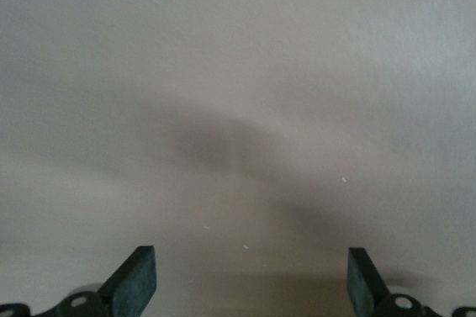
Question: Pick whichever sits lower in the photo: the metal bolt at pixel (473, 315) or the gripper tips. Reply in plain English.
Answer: In the photo, the metal bolt at pixel (473, 315) appears lower than the gripper tips.

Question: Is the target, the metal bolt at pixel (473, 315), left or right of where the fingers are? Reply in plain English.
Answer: Pretty sure it's right.

